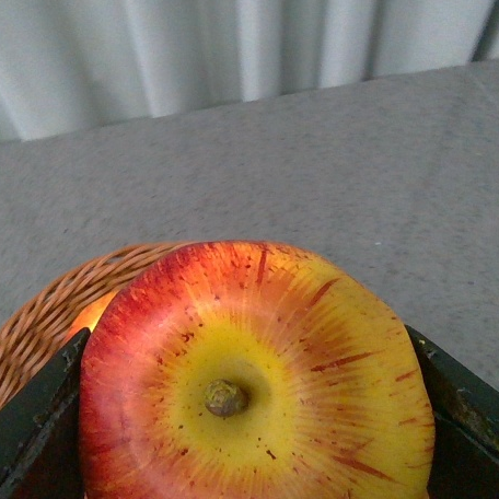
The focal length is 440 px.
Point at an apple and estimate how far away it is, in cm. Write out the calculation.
Position in the image: (253, 380)
Endpoints: (84, 370), (419, 370)
Apparent span = 419 - 84 = 335 px
True span ≈ 5.8 cm
Distance = focal length × true span / apparent span = 440 × 5.8 / 335 = 7.6 cm
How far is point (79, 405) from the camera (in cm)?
7.7
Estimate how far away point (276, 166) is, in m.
0.400
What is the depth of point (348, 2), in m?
0.399
